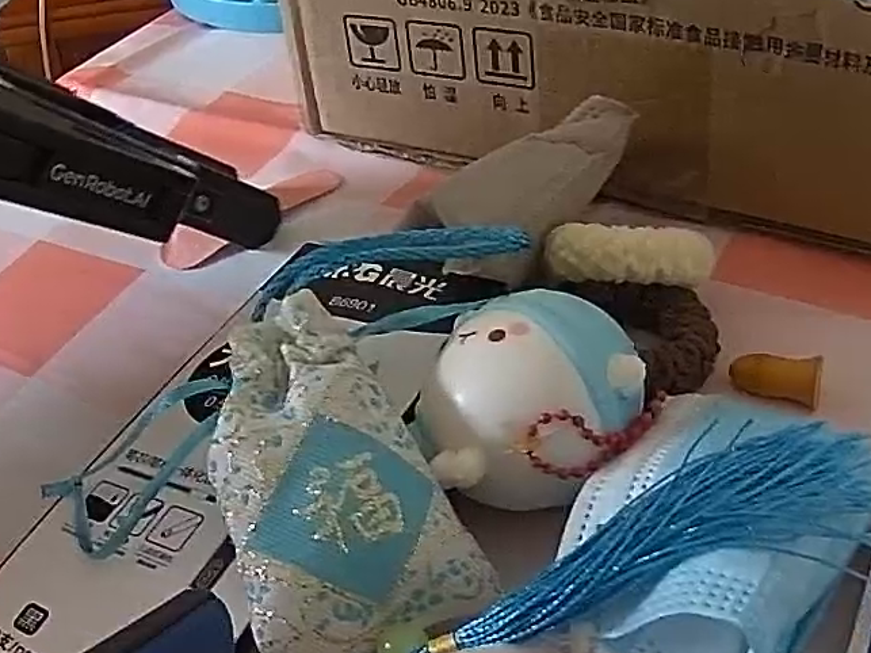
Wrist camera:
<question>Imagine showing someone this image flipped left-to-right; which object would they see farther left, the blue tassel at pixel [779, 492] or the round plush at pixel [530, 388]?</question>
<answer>the blue tassel</answer>
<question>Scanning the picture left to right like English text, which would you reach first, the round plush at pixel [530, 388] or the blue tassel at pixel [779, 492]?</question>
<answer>the round plush</answer>
